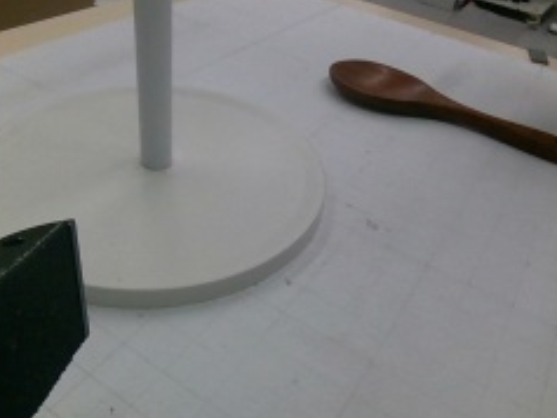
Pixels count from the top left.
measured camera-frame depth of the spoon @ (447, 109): 42.6 cm
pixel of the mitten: No mitten in view
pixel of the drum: Not in this picture
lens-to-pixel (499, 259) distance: 29.6 cm
